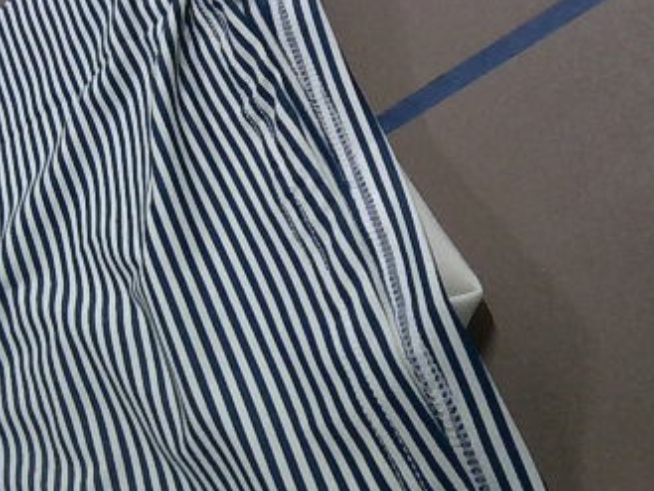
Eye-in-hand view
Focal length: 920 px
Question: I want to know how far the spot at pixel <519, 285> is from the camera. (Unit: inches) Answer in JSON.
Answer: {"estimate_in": 11.7}

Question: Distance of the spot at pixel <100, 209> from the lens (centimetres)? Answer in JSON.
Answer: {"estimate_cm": 40.4}

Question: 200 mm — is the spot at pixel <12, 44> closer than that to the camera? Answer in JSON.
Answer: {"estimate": false}

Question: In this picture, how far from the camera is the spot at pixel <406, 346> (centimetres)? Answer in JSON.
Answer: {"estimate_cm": 29.1}

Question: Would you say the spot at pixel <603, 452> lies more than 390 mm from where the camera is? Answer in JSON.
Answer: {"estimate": false}

